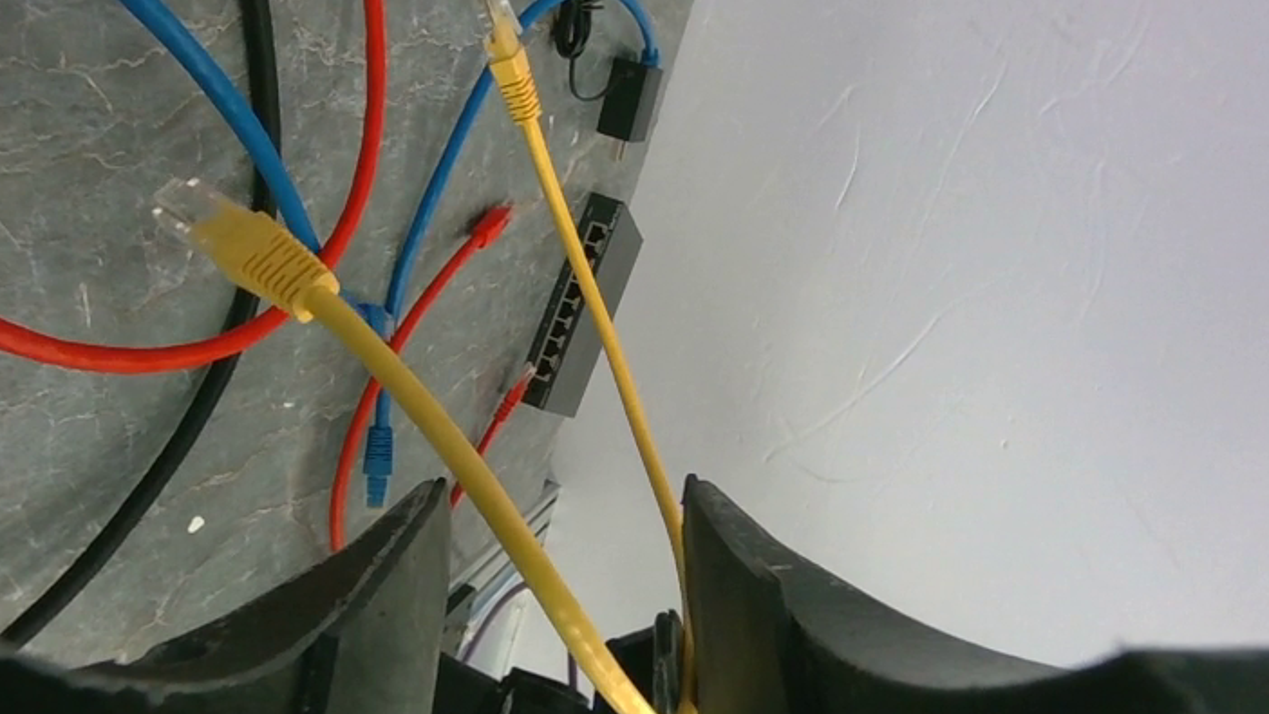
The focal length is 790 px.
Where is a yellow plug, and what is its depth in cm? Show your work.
Pixel: (246, 243)
Edges: (224, 273), (267, 215)
Apparent size = √((267 − 224)² + (273 − 215)²) = 72 px
Real size ≈ 1.5 cm
Distance from the camera = focal length × real size / apparent size = 790 × 1.5 / 72 = 16.5 cm
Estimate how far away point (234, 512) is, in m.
0.296
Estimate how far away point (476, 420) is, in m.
0.510
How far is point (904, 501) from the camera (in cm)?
70.6
